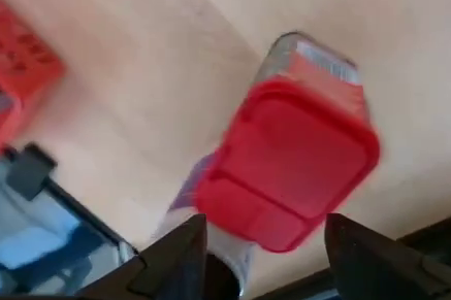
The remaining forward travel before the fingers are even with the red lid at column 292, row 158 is 0.008 m.
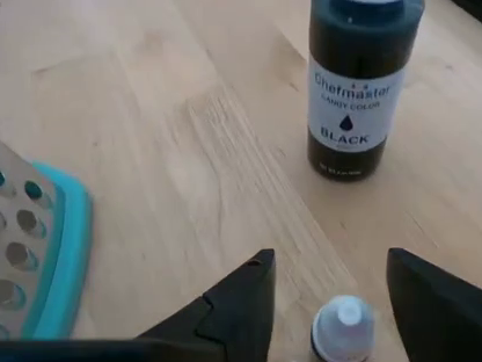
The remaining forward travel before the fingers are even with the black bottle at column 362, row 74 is 0.027 m.
